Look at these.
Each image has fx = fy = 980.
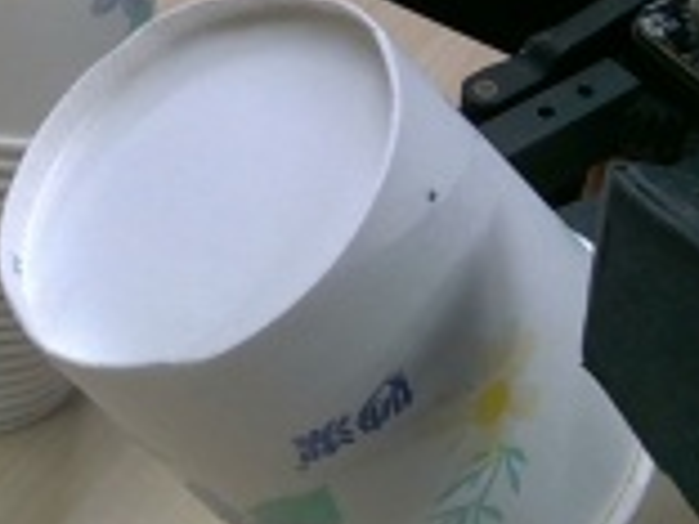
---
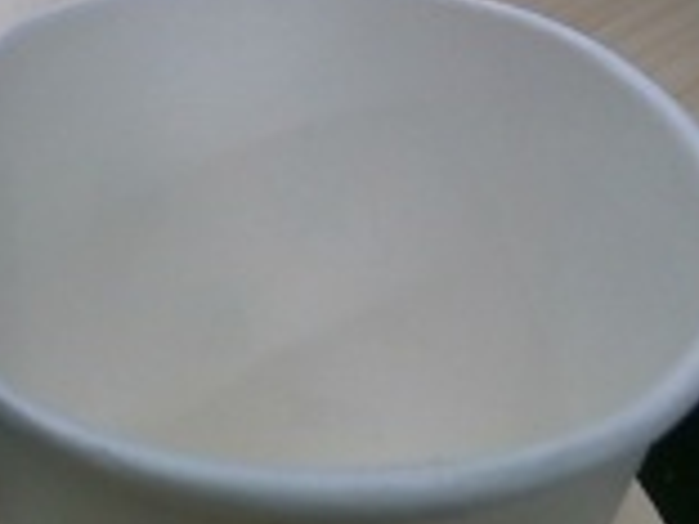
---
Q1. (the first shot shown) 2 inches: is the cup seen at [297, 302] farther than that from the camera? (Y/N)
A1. Y.

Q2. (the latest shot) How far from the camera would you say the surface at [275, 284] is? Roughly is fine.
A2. 4 inches.

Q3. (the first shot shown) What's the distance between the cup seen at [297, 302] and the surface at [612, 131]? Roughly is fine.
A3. 5 inches.

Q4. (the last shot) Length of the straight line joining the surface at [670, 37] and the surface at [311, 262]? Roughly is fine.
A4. 7 inches.

